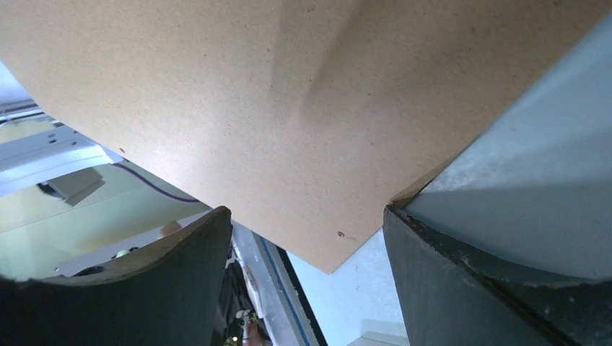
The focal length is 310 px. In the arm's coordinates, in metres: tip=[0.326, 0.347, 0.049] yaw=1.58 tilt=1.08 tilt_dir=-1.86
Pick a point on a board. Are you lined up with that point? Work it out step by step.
Board: pixel (252, 108)
Spot straight below the gripper: (342, 196)
Error right in the picture ≈ -0.030 m
Error up in the picture ≈ 0.043 m
Picture right, in the arm's axes = (cos(yaw), sin(yaw)) = (cos(1.58), sin(1.58)) = (-0.009, 1.000)
Picture up, in the arm's axes = (-sin(yaw), cos(yaw)) = (-1.000, -0.009)
Move = error right × picture right + error up × picture up = -0.030 × (-0.009, 1.000) + 0.043 × (-1.000, -0.009) = (-0.043, -0.030) m
Target = tip + move = (0.326, 0.347) + (-0.043, -0.030) = (0.283, 0.317) m
Distance to move = √((-0.043)² + (-0.030)²) = 0.052 m
Lined up (within 0.02 m)? 0.052 ≥ 0.02, so no
